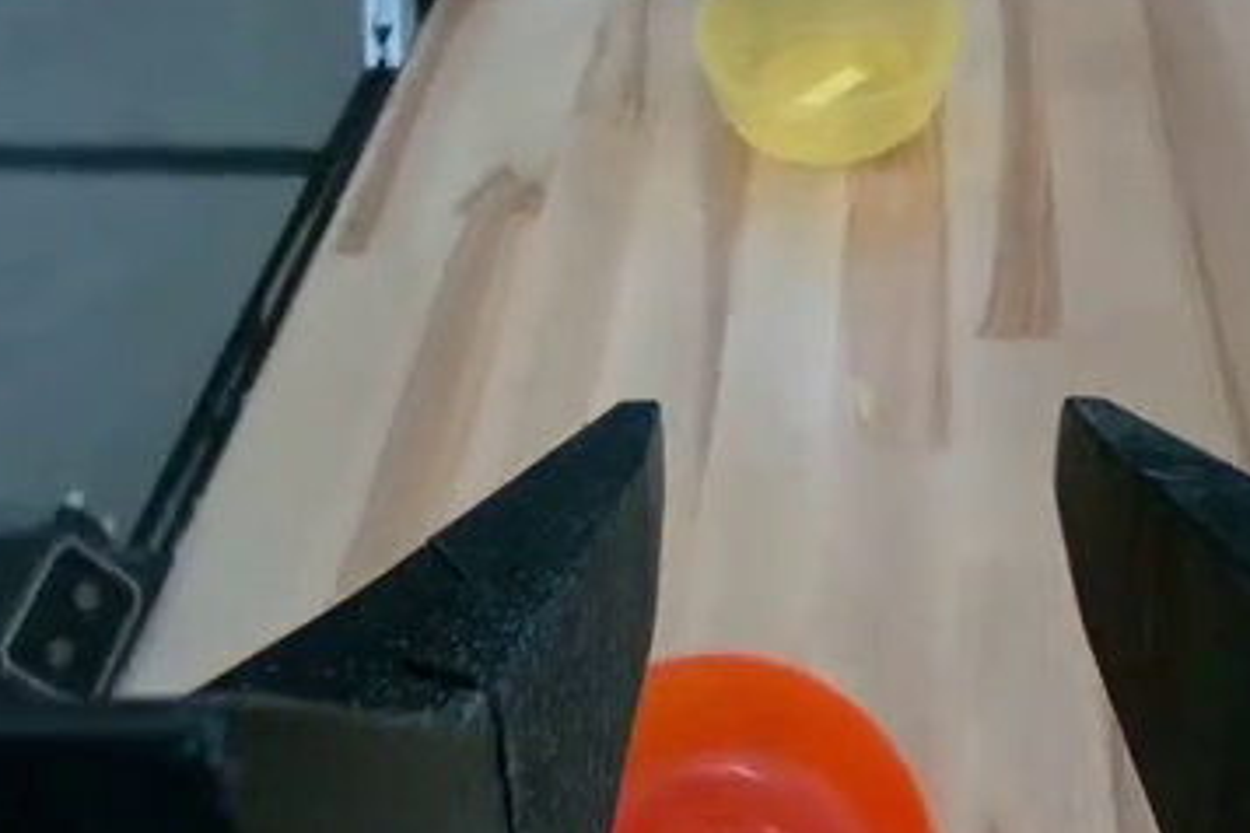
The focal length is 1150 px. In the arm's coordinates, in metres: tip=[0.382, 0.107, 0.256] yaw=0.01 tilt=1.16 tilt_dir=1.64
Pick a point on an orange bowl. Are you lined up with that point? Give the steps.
Orange bowl: pixel (772, 810)
Going straight down, the gripper lands: below the image
Error right in the image ~ -0.041 m
Error up in the image ~ 0.059 m
Image right, in the arm's axes = (cos(yaw), sin(yaw)) = (cos(0.01), sin(0.01)) = (1.000, 0.010)
Image up, in the arm's axes = (-sin(yaw), cos(yaw)) = (-0.010, 1.000)
Move = error right * image right + error up * image up = -0.041 * (1.000, 0.010) + 0.059 * (-0.010, 1.000) = (-0.042, 0.059) m
Goal = tip + move = (0.382, 0.107) + (-0.042, 0.059) = (0.340, 0.166) m
Length of the move = sqrt((-0.042)**2 + 0.059**2) = 0.072 m
Lined up (within 0.02 m)? 0.072 >= 0.02, so no
